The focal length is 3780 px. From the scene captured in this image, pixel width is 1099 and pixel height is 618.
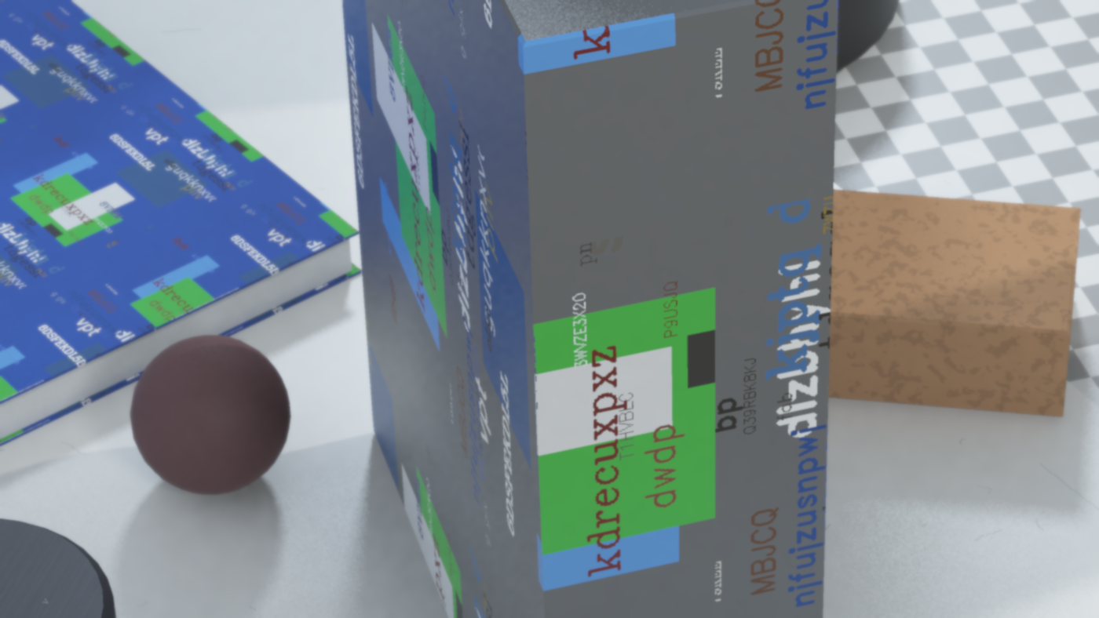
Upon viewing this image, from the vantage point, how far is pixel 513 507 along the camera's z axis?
800 mm

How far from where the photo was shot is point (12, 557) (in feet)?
2.466

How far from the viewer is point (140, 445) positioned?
933mm

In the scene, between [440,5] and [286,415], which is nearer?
[440,5]

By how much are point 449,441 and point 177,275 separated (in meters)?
0.159

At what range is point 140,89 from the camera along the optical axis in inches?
41.83

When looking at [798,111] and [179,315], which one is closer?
[798,111]

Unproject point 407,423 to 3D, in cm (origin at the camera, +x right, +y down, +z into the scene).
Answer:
(-3.4, 2.8, 91.1)

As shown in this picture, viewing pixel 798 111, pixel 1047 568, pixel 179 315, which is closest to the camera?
pixel 798 111

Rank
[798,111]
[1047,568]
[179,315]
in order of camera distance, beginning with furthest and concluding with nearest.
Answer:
[179,315] > [1047,568] > [798,111]

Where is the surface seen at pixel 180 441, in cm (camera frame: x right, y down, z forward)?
(-9.0, 3.2, 92.3)

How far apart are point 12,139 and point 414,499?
0.192 metres

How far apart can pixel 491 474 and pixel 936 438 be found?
178mm

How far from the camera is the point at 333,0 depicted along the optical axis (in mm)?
1120

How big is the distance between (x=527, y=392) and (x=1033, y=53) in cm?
37.1

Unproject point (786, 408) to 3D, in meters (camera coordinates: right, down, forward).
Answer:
(0.048, 0.020, 0.775)

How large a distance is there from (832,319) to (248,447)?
0.495ft

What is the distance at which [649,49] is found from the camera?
0.710 metres

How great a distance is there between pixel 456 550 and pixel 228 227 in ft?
0.543

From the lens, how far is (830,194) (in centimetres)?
74.4

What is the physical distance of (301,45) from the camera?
3.616 feet

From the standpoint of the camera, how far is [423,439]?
2.930ft
